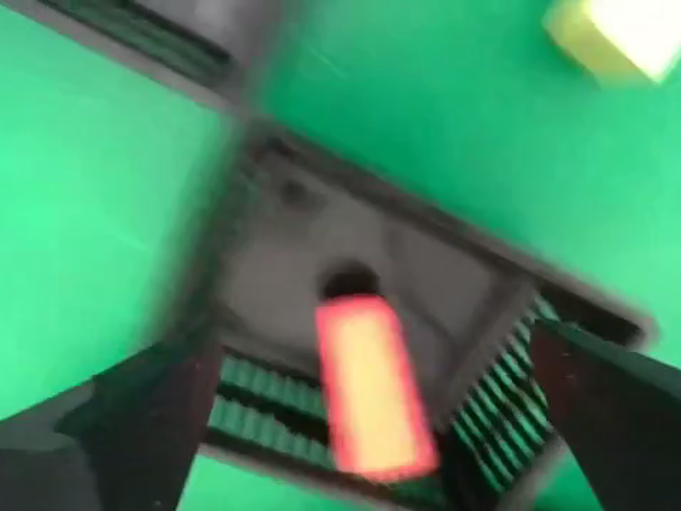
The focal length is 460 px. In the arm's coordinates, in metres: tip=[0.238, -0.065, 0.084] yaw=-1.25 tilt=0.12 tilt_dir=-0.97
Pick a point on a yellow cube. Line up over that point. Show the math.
Yellow cube: at (629, 37)
Where the gripper would land: (331, 232)
Error right in the picture ≈ 0.105 m
Error up in the picture ≈ 0.076 m
Picture right, in the arm's axes = (cos(yaw), sin(yaw)) = (cos(-1.25), sin(-1.25)) = (0.315, -0.949)
Picture up, in the arm's axes = (-sin(yaw), cos(yaw)) = (0.949, 0.315)
Move = error right × picture right + error up × picture up = 0.105 × (0.315, -0.949) + 0.076 × (0.949, 0.315) = (0.105, -0.076) m
Goal = tip + move = (0.238, -0.065) + (0.105, -0.076) = (0.343, -0.141) m
Length of the move = √(0.105² + (-0.076)²) = 0.130 m
Already lined up (within 0.02 m)? 0.130 ≥ 0.02, so no
